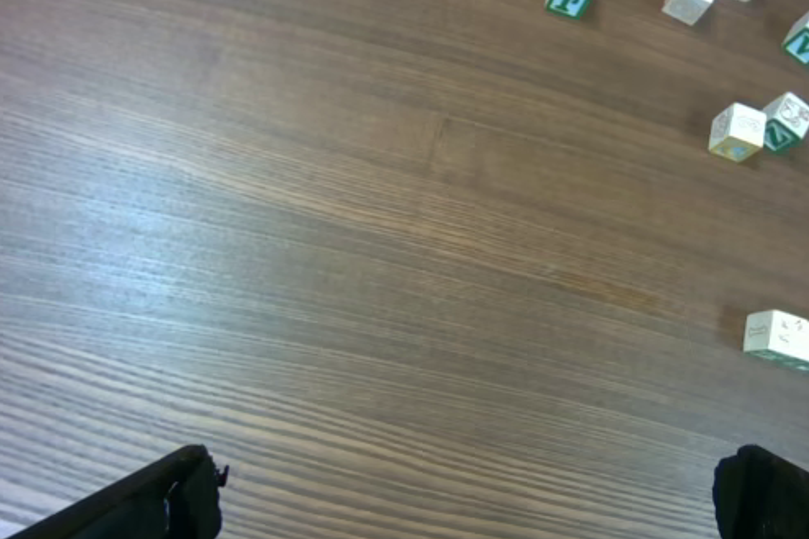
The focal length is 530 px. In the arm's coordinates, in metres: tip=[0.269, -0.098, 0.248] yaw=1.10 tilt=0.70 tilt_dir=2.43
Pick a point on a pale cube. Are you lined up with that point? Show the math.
Pale cube: pixel (790, 113)
Spot straight below the gripper: (396, 424)
Gap right in the image ≈ 0.299 m
Gap up in the image ≈ 0.242 m
Image right, in the arm's axes = (cos(yaw), sin(yaw)) = (cos(1.10), sin(1.10)) = (0.454, 0.891)
Image up, in the arm's axes = (-sin(yaw), cos(yaw)) = (-0.891, 0.454)
Move = gap right * image right + gap up * image up = 0.299 * (0.454, 0.891) + 0.242 * (-0.891, 0.454) = (-0.080, 0.376) m
Goal = tip + move = (0.269, -0.098) + (-0.080, 0.376) = (0.189, 0.278) m
Distance to move = sqrt((-0.080)^2 + 0.376^2) = 0.384 m
Lined up (within 0.02 m)? 0.384 >= 0.02, so no
